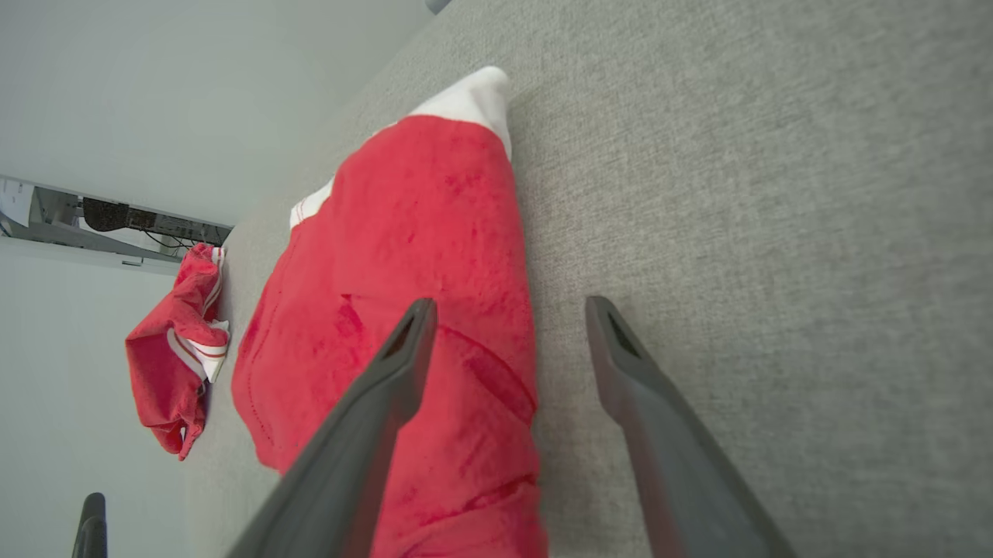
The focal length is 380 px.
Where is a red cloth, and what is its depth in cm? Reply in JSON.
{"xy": [177, 346], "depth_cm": 42.1}
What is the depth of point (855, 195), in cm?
8.1
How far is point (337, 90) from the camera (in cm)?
67.4
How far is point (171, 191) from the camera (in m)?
0.961
